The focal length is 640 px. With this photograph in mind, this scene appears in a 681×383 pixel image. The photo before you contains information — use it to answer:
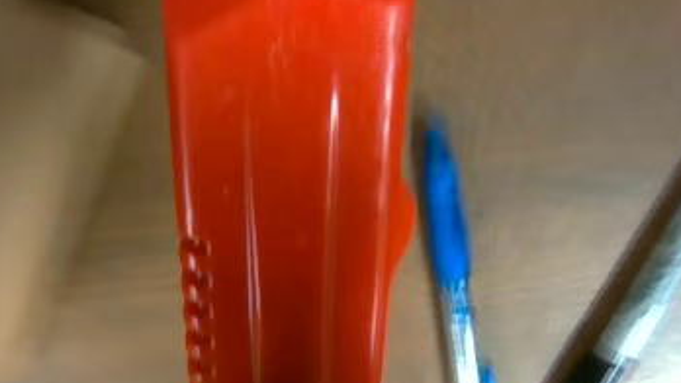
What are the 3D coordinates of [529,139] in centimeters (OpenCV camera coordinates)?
(6.6, -1.8, 23.2)

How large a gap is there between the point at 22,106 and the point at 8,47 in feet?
0.073

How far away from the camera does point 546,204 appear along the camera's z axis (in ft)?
0.766

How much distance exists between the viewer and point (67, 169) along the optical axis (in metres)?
0.239

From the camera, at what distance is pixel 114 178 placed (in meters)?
0.238

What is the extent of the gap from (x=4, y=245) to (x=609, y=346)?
0.231m

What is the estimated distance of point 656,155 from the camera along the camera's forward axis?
0.231 m

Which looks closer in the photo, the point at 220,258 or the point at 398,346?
the point at 220,258

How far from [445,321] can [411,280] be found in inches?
0.76

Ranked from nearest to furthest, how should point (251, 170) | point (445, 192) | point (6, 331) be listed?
point (251, 170) < point (445, 192) < point (6, 331)

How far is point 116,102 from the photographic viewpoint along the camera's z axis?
235 millimetres

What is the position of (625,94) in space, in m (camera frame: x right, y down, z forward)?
(0.097, -0.033, 0.229)

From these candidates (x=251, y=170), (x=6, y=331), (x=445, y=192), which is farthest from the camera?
(x=6, y=331)

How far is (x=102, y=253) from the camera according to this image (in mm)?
241

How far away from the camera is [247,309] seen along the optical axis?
72 mm

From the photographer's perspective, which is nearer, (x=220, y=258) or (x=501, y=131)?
(x=220, y=258)

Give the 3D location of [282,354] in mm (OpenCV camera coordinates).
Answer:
(-7, 19, 73)

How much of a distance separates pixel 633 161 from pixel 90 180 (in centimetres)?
19.8

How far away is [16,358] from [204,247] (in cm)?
22.1

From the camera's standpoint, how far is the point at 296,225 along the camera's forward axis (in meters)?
0.070

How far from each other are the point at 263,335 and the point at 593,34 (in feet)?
0.638

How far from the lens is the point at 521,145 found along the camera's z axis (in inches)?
9.13
